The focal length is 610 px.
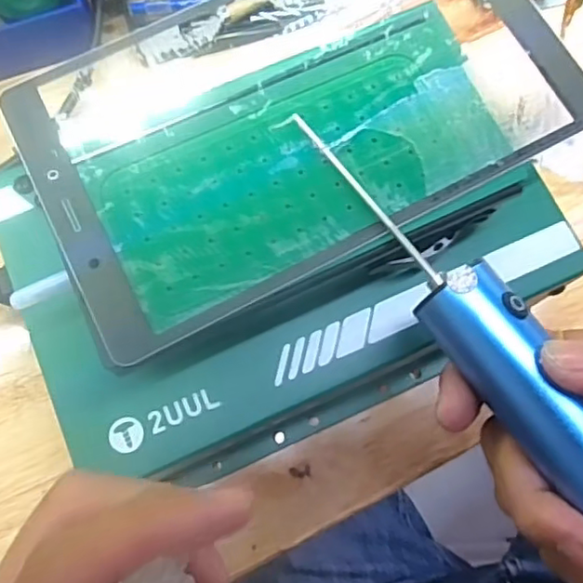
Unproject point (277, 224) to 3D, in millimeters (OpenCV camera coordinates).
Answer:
(-5, -25, 222)

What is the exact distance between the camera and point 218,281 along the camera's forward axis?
218 millimetres

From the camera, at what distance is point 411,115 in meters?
0.231

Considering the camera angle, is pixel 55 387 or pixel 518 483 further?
pixel 55 387

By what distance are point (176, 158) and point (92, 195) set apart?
33mm

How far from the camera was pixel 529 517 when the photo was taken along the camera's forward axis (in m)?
0.187

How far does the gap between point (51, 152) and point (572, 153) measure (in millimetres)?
296

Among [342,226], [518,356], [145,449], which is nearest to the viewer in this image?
[518,356]

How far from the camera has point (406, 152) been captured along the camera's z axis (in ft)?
0.746

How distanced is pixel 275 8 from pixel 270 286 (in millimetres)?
239

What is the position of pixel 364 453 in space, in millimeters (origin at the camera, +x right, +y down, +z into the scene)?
(39, 86, 331)

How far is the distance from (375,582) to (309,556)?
59 millimetres

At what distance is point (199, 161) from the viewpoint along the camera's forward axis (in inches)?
8.98

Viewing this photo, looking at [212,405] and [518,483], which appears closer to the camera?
[518,483]

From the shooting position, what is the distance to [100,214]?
0.735 ft

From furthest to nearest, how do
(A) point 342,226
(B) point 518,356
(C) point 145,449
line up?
(C) point 145,449 → (A) point 342,226 → (B) point 518,356

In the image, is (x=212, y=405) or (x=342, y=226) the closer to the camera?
(x=342, y=226)

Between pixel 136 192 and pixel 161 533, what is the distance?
126mm

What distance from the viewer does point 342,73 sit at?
23.5 cm

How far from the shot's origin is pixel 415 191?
0.224 meters

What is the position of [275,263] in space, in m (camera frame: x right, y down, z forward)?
(-0.005, -0.010, 0.219)

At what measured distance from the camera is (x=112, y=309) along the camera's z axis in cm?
21.5

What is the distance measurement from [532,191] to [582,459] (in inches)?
5.02
